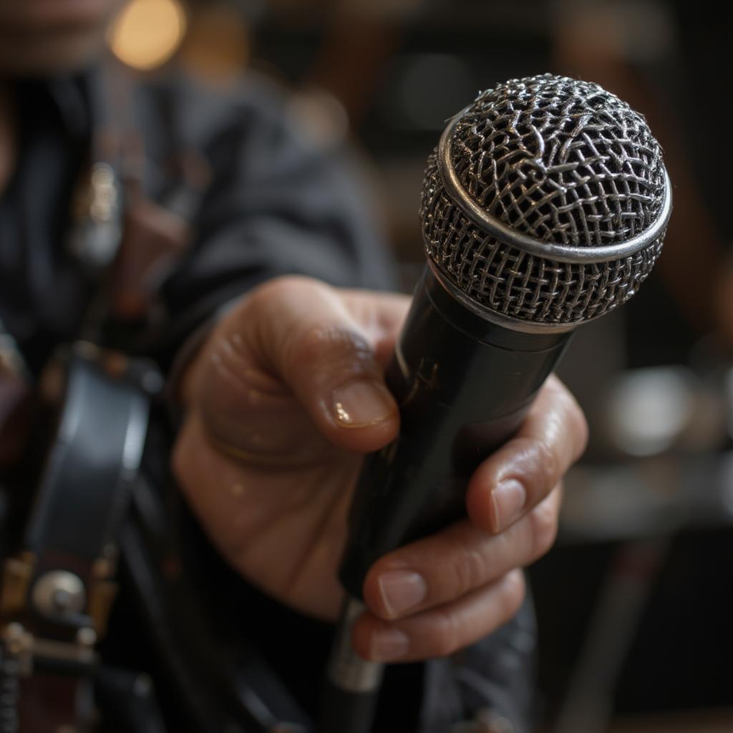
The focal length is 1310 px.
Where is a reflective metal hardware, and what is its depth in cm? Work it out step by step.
Pixel: (546, 202)
Edges: (487, 316), (603, 89)
Span in pixels = √((603 - 487)² + (316 - 89)²) = 255 px
True span ≈ 5.3 cm
Depth = focal length · true span / span in pixels = 1310 · 5.3 / 255 = 27.2 cm
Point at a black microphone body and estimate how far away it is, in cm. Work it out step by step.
Pixel: (443, 421)
Edges: (352, 593), (492, 324)
Span in pixels = √((492 - 352)² + (593 - 324)²) = 303 px
True span ≈ 7.1 cm
Depth = focal length · true span / span in pixels = 1310 · 7.1 / 303 = 30.7 cm
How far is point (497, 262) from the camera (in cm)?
27.2
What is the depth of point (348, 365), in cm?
32.5
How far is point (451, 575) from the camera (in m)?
0.33
